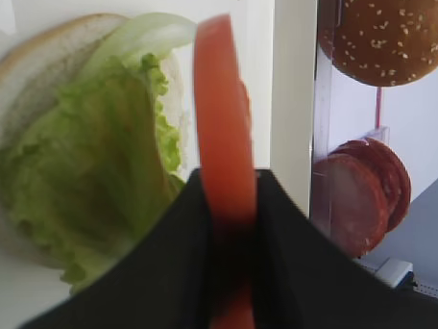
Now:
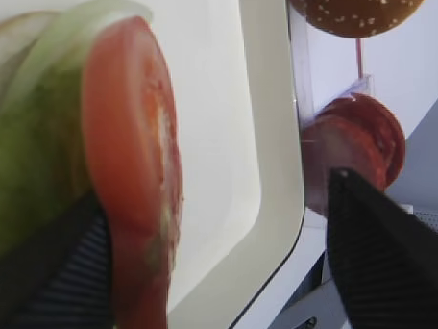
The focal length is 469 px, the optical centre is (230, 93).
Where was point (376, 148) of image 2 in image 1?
[381, 191]
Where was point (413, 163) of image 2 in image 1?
[421, 234]
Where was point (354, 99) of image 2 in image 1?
[368, 143]
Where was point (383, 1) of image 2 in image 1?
[405, 56]
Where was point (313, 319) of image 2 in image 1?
out of view
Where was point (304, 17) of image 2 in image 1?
[330, 60]
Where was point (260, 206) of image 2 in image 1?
hidden
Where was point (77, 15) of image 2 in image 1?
[142, 21]
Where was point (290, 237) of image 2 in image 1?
hidden
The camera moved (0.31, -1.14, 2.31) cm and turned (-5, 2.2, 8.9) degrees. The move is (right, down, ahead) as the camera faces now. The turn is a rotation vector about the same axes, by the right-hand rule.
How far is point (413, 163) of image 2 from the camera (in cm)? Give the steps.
In image 1: (421, 234)
Lens distortion: small
Without the rotation = (421, 234) rotated by (5, -2.2, -8.9) degrees = (413, 160)
Disparity in y = 160 - 163 = -3 px, too small to triangulate
Depth ≈ 204.5 cm
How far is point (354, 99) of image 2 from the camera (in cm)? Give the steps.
In image 1: (368, 143)
Lens distortion: small
Without the rotation = (368, 143) rotated by (5, -2.2, -8.9) degrees = (351, 82)
Disparity in y = 82 - 99 = -17 px
Pixels from centre = 82 - 93 = -11 px
Depth = (focal length * move down - pixels from centre * move ahead) / disparity = (469 * (-1.14) - (-11) * 2.31) / (-17) = (-534.66 - (-25.41)) / (-17) = -509.25 / (-17) = 30.0 cm
